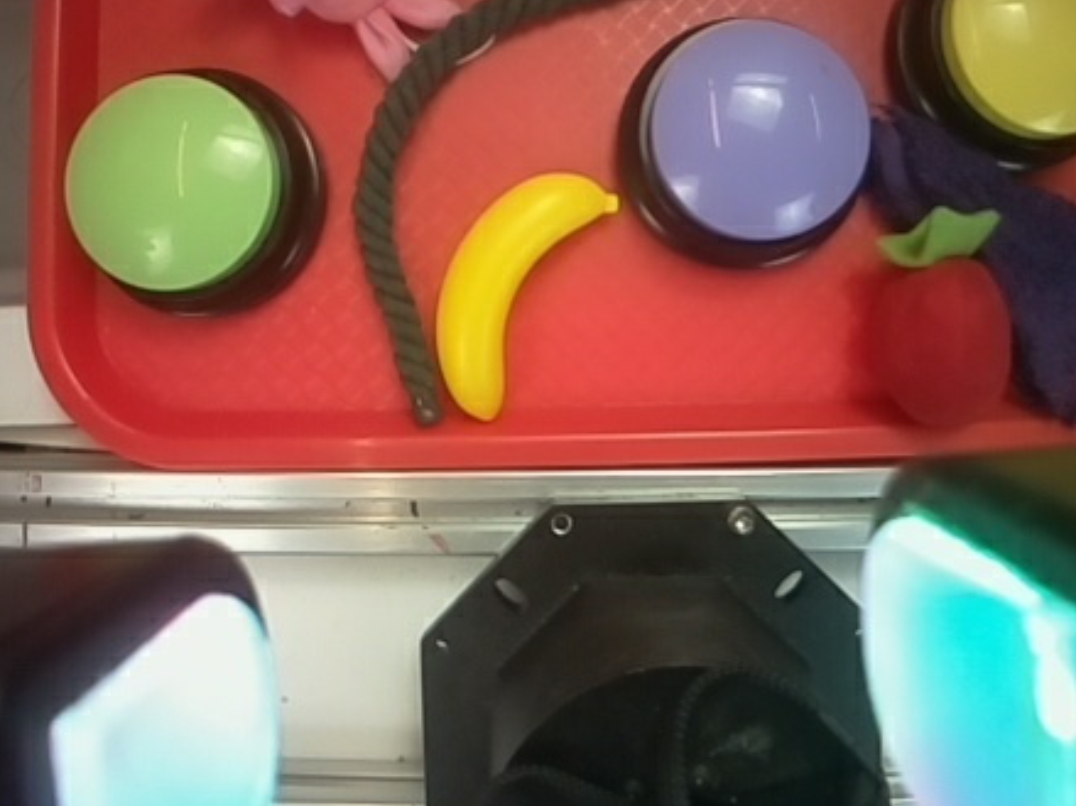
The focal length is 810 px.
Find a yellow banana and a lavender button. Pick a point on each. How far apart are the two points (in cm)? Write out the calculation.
Yellow banana: at (496, 287), depth ≈ 26.8 cm
Lavender button: at (753, 131), depth ≈ 25.9 cm
Difference in the image plane ≈ 9.7 cm
Depth difference = 26.8 - 25.9 = 0.9 cm
Straight-line distance = √(difference in the image plane² + depth difference²) = √(9.7² + 0.9²) = 9.7 cm
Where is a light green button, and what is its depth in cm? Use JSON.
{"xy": [177, 182], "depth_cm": 25.2}
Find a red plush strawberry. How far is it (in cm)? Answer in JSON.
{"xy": [939, 341], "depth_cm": 25.5}
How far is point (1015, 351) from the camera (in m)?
0.277
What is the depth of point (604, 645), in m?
0.219
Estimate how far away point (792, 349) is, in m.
0.292
